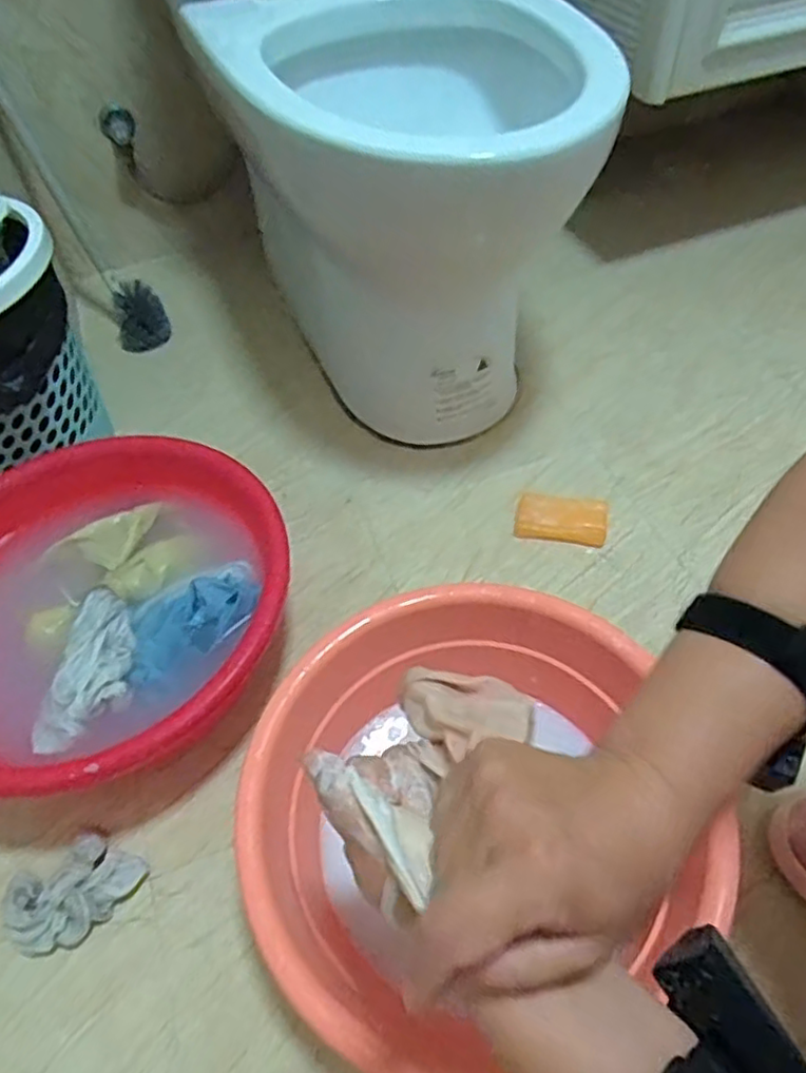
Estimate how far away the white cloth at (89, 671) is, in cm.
60.6
